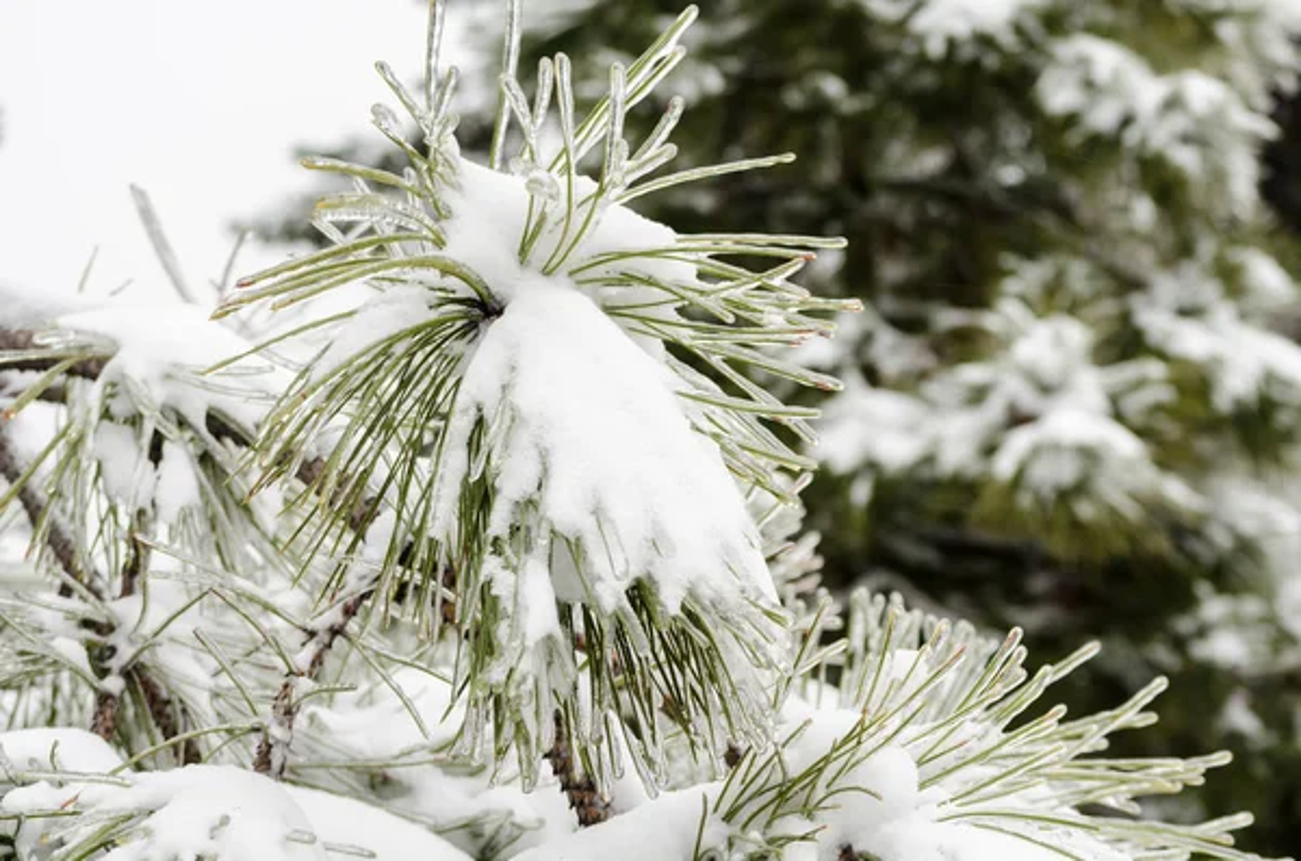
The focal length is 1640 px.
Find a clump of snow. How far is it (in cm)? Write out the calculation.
Pixel: (597, 456)
Opposite edges: (484, 335), (731, 599)
Apparent span = √((731 − 484)² + (599 − 335)²) = 362 px
Real span ≈ 10.3 cm
Distance = focal length × real span / apparent span = 1640 × 10.3 / 362 = 46.7 cm
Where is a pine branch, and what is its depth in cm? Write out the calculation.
Pixel: (287, 690)
Opposite edges: (259, 773), (371, 586)
Apparent span = √((371 − 259)² + (773 − 586)²) = 218 px
Real span ≈ 7.1 cm
Distance = focal length × real span / apparent span = 1640 × 7.1 / 218 = 53.4 cm
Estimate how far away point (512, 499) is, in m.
0.469
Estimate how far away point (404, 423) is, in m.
0.522
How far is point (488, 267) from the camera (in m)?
0.505
